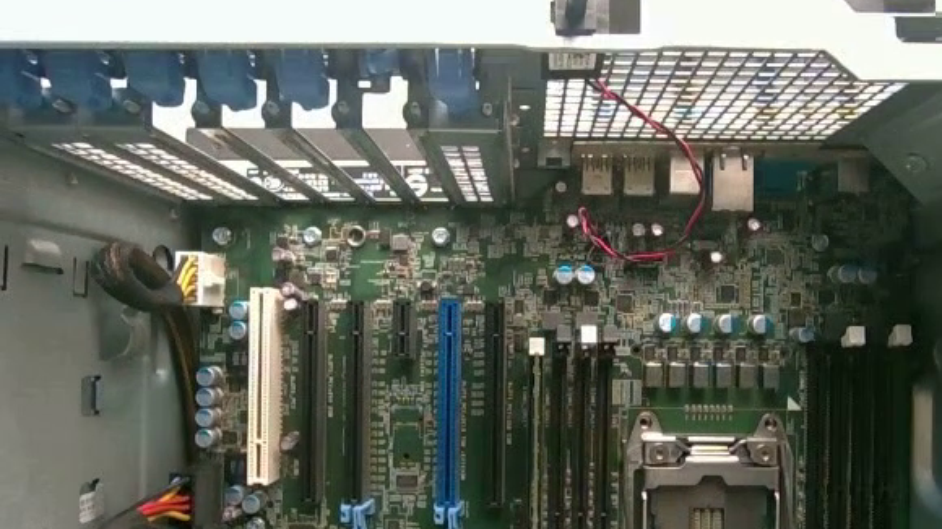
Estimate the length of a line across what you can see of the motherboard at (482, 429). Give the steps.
Physical span ≈ 29.4 cm
Edge pixels: (214, 449), (861, 403)
Span in the image = √((861 - 214)² + (449 - 403)²) = 649 px
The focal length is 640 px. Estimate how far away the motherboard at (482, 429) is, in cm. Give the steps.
Distance = focal length × physical span / span in the image = 640 × 29.4 / 649 = 29.0 cm
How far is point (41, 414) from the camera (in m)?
0.21
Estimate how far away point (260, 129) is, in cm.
18.8
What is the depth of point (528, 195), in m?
0.29
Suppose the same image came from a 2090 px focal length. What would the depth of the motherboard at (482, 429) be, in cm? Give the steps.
Distance = focal length × physical span / span in the image = 2090 × 29.4 / 649 = 94.7 cm
